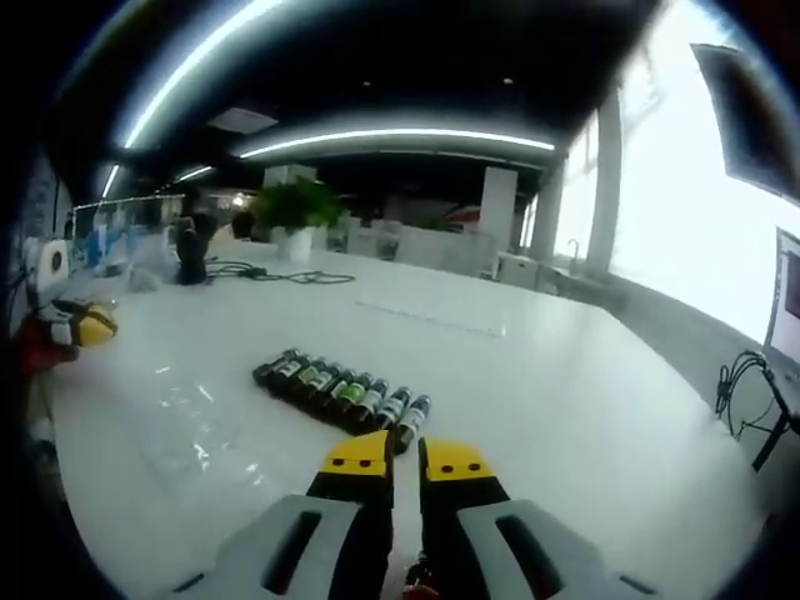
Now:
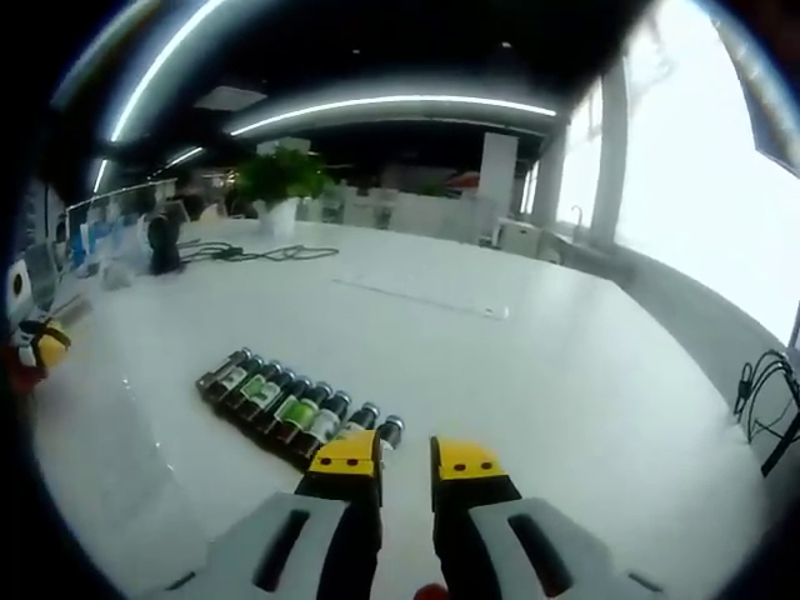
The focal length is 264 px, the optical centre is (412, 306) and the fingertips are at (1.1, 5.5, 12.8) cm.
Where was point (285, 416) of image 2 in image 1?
[340, 394]
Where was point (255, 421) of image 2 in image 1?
[313, 399]
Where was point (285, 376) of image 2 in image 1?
[333, 369]
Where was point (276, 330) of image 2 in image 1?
[312, 340]
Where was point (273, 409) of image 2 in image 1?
[328, 390]
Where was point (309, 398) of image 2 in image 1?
[357, 382]
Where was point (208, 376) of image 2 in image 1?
[264, 367]
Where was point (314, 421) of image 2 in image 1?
[363, 397]
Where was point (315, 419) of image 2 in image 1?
[364, 396]
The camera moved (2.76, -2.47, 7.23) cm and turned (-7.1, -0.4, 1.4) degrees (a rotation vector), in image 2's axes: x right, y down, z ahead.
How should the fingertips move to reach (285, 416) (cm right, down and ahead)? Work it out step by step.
Match in image 1: (340, 394)
Lens distortion: too large to triangulate
Depth: about 15.9 cm
Right of the camera: about -9.0 cm
Down from the camera: about 7.8 cm
Offset = (right, down, depth) - fingertips = (-9.0, 7.8, 15.9) - (1.1, 5.5, 12.8) = (-10.1, 2.3, 3.1) cm
Is that point where the fingertips would close? no
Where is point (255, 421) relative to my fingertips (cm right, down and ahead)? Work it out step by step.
Match in image 1: (313, 399)
Lens distortion: too large to triangulate
Depth: about 15.2 cm
Right of the camera: about -11.3 cm
Down from the camera: about 8.3 cm
Offset = (right, down, depth) - fingertips = (-11.3, 8.3, 15.2) - (1.1, 5.5, 12.8) = (-12.4, 2.8, 2.4) cm
Is that point where the fingertips would close? no
